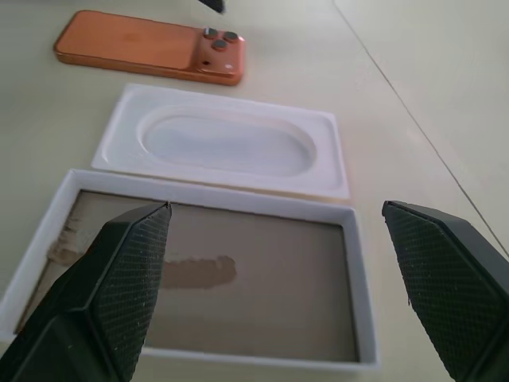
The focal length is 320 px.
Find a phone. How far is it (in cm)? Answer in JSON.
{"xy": [184, 59], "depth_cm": 28.8}
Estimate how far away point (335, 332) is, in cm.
16.9
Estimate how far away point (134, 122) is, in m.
0.241
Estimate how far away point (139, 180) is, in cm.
20.2
